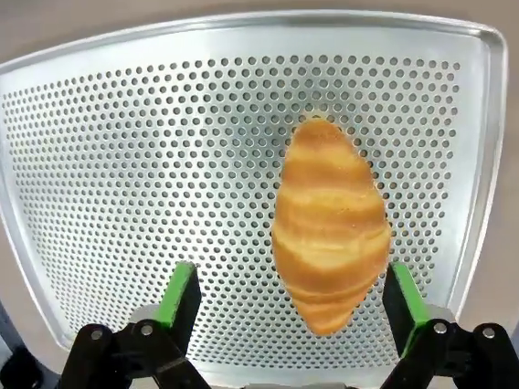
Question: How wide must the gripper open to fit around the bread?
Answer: The bread: about 0.065m.

